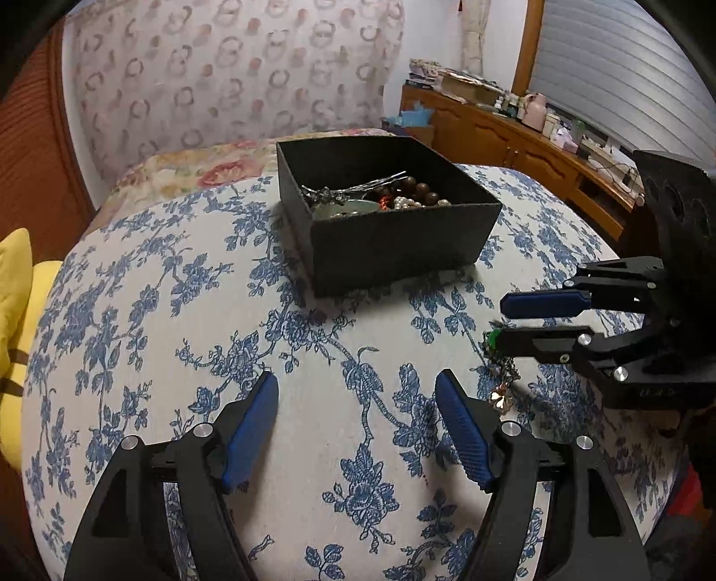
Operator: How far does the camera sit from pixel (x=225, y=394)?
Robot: It's roughly 12.2 cm from the lens.
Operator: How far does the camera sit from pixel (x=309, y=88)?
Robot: It's roughly 144.9 cm from the lens.
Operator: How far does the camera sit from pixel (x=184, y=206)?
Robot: It's roughly 22.3 cm from the lens.
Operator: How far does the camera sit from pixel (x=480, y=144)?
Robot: It's roughly 129.5 cm from the lens.
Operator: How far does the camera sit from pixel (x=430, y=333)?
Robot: It's roughly 15.7 cm from the lens.
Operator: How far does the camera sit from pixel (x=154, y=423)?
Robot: It's roughly 10.4 cm from the lens.
